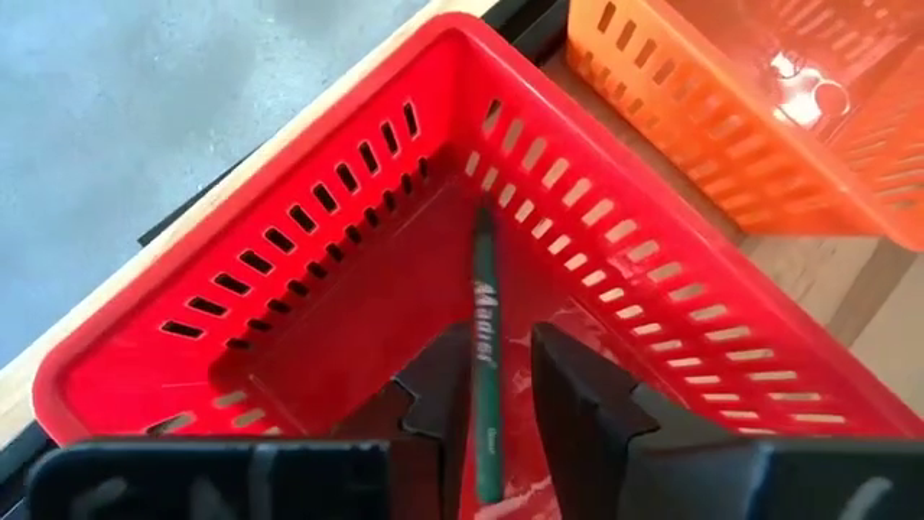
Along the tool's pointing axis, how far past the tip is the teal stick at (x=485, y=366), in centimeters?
1.5 cm.
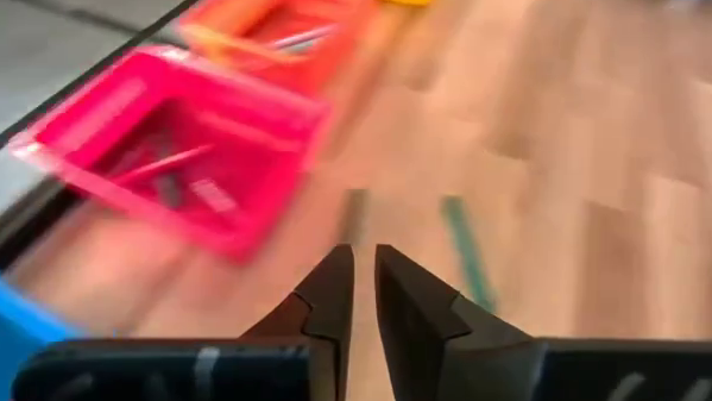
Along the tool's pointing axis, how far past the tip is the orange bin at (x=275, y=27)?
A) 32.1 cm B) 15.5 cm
A
